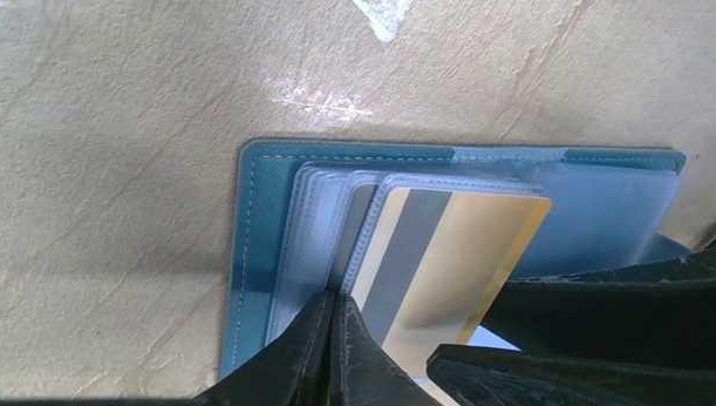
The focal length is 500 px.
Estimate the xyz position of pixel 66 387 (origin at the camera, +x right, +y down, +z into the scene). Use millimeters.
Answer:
(-89, 56, 150)

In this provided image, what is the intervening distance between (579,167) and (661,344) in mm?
61

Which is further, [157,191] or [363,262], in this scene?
[363,262]

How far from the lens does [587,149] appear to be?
6.48 inches

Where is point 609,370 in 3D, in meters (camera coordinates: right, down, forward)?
(0.066, 0.044, 0.129)

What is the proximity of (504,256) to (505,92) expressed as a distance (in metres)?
0.050

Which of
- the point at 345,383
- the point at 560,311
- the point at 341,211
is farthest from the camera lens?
the point at 560,311

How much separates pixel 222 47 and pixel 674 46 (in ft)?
0.433

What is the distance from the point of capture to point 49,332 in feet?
0.445

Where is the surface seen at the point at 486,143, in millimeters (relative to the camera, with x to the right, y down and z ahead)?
(38, -17, 148)

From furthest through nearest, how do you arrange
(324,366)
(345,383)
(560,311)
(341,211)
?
(560,311) → (341,211) → (324,366) → (345,383)

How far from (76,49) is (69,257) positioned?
53 mm

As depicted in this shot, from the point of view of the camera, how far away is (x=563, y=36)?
134 millimetres

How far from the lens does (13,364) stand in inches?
5.42

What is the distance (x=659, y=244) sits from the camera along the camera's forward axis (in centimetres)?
20.1

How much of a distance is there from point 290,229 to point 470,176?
5.2 centimetres

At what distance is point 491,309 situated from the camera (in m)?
0.174

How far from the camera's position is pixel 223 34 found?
105mm

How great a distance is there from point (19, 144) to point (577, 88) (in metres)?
0.143

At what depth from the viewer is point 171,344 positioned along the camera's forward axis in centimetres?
15.5

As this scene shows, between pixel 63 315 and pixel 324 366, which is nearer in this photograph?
pixel 324 366

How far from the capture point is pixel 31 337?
134 millimetres

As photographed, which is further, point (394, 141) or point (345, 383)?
point (394, 141)
